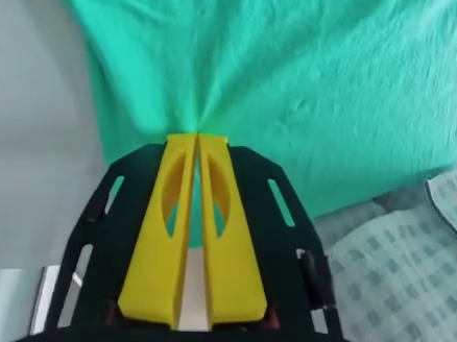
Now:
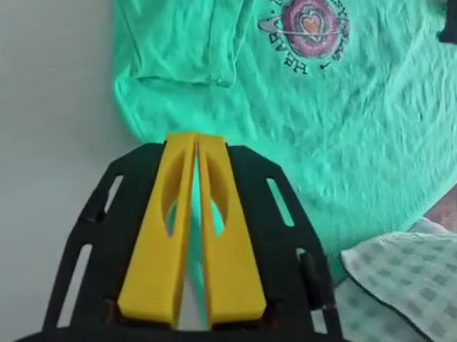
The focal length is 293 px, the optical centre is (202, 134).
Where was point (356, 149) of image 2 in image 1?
[363, 64]
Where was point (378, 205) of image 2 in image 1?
[371, 147]
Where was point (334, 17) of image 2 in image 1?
out of view
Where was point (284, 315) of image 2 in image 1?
on the gripper
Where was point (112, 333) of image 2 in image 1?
on the gripper
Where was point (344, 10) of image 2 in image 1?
out of view
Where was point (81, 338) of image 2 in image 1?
on the gripper
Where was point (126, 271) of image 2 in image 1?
on the gripper
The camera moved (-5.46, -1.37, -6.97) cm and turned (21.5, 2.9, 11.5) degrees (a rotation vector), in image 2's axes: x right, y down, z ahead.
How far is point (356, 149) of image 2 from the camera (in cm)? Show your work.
In image 1: (363, 64)
Lens distortion: too large to triangulate
Depth ≈ 27.8 cm
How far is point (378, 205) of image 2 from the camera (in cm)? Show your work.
In image 1: (371, 147)
Lens distortion: too large to triangulate
Depth ≈ 30.1 cm
